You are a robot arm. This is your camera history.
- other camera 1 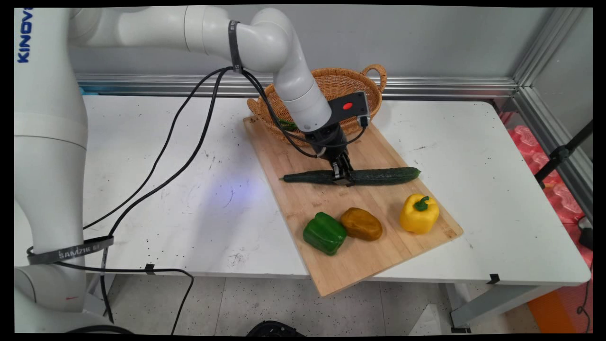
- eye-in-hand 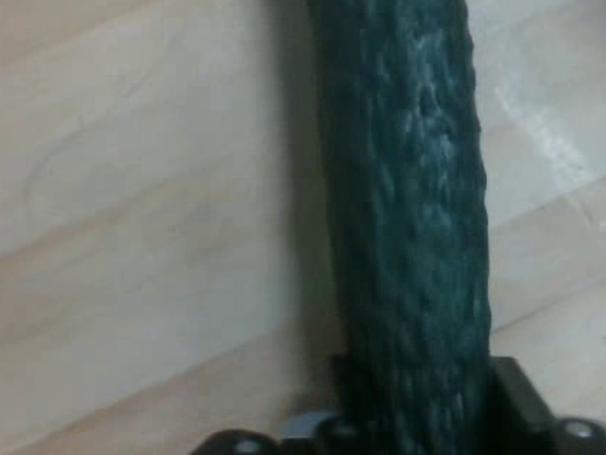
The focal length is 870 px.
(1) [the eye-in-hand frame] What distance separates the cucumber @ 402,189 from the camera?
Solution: The camera is 16.6 cm from the cucumber @ 402,189.
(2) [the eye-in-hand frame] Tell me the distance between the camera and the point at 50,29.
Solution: About 23.8 cm.
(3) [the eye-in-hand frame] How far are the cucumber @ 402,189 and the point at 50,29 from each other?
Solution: Around 12.3 cm, point to point.
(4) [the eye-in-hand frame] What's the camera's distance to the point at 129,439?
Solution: Somewhere near 21.5 cm.
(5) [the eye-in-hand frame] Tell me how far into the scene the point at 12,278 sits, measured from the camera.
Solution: The depth is 22.3 cm.
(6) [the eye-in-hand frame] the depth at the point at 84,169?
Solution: The depth is 23.0 cm.
